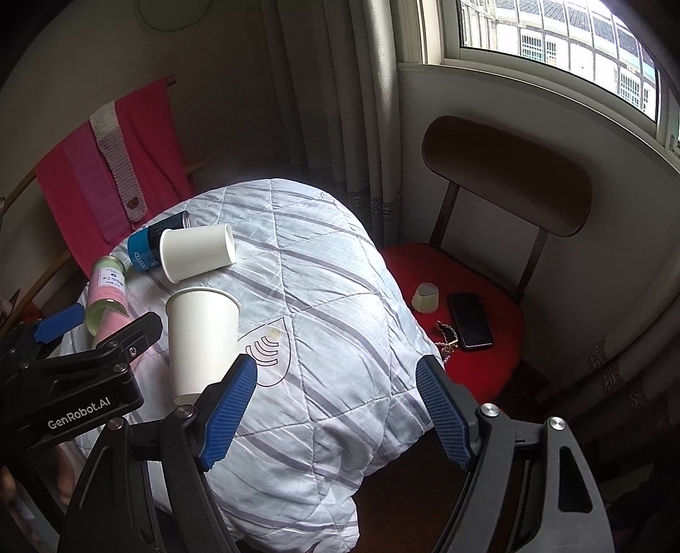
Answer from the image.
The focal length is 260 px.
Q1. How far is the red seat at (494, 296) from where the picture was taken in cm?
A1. 56.4 cm, roughly.

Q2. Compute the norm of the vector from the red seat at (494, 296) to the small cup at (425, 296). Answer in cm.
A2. roughly 19.7 cm

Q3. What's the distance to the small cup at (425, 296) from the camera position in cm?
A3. Roughly 55.5 cm from the viewpoint.

